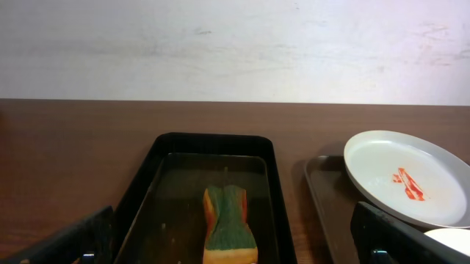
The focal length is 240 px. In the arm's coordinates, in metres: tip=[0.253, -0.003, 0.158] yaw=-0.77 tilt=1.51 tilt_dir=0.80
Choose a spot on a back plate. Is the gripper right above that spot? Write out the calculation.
Back plate: at (407, 176)
Spot straight below the gripper: below the image
Error right in the image ≈ 0.274 m
Error up in the image ≈ 0.220 m
Image right, in the arm's axes = (cos(yaw), sin(yaw)) = (cos(-0.77), sin(-0.77)) = (0.718, -0.696)
Image up, in the arm's axes = (-sin(yaw), cos(yaw)) = (0.696, 0.718)
Move = error right × image right + error up × image up = 0.274 × (0.718, -0.696) + 0.220 × (0.696, 0.718) = (0.350, -0.033) m
Target = tip + move = (0.253, -0.003) + (0.350, -0.033) = (0.603, -0.036) m
Length of the move = √(0.350² + (-0.033)²) = 0.352 m
Lined up (within 0.02 m)? 0.352 ≥ 0.02, so no
